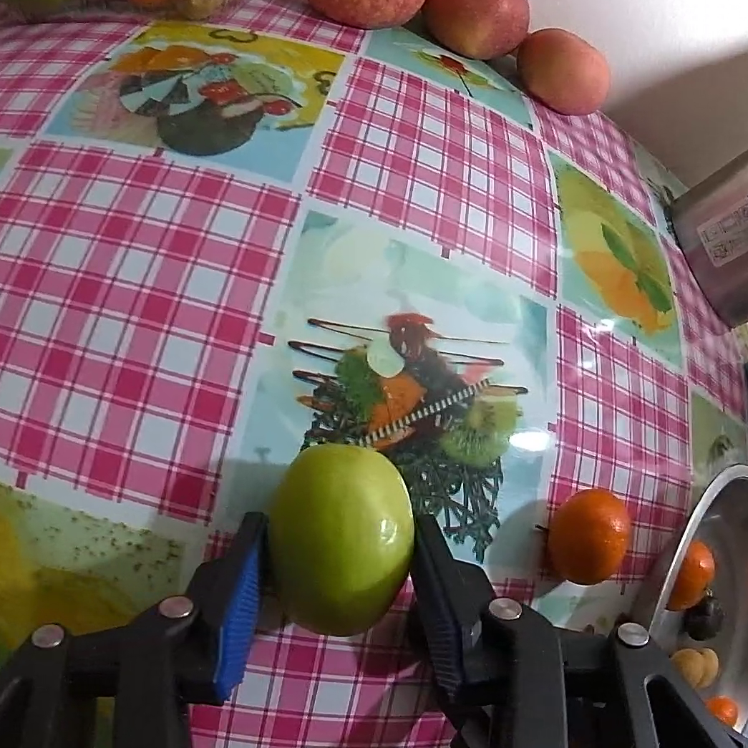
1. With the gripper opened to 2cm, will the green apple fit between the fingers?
no
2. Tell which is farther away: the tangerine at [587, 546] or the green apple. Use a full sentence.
Seen from the camera, of the tangerine at [587, 546] and the green apple the further one is the tangerine.
